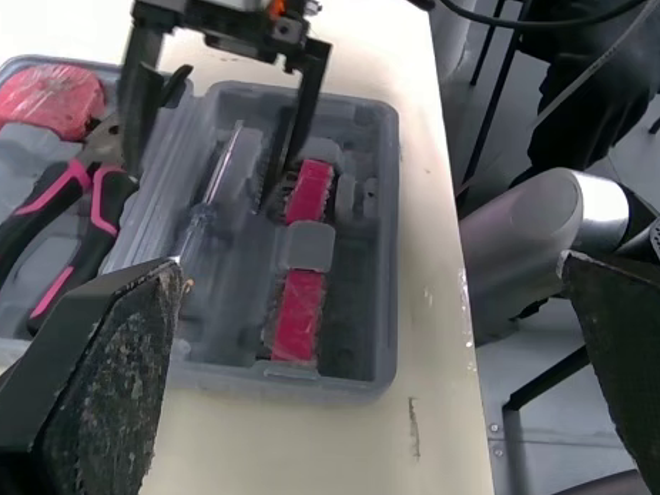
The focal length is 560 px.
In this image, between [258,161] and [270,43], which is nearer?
[270,43]

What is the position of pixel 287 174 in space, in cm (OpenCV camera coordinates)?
(-2.2, -3.9, 29.7)

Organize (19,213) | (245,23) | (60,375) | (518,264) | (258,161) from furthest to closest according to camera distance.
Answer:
(518,264)
(258,161)
(19,213)
(245,23)
(60,375)

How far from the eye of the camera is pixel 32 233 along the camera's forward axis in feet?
0.829

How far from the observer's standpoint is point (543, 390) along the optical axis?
3.009 ft

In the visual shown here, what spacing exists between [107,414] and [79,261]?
7.64 inches

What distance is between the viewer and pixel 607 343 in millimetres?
91

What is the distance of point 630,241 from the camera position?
380 mm

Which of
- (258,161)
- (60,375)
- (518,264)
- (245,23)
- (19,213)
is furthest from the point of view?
(518,264)

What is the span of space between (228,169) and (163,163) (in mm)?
34

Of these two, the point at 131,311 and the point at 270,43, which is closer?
the point at 131,311

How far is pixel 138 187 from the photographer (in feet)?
0.905

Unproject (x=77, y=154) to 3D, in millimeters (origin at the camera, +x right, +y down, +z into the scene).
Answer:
(-130, -48, 285)

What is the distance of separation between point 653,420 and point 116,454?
7.2 centimetres

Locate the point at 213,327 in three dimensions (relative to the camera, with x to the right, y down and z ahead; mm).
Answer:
(-49, 33, 239)

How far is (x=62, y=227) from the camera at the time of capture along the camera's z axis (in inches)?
10.20

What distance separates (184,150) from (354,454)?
17.8 centimetres

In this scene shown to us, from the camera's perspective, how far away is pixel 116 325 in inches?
2.85

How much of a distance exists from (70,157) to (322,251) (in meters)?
0.144

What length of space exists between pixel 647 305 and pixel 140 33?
20.5 centimetres

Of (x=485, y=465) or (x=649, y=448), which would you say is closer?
(x=649, y=448)

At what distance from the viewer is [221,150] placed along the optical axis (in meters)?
0.310

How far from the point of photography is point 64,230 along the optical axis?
25.9cm
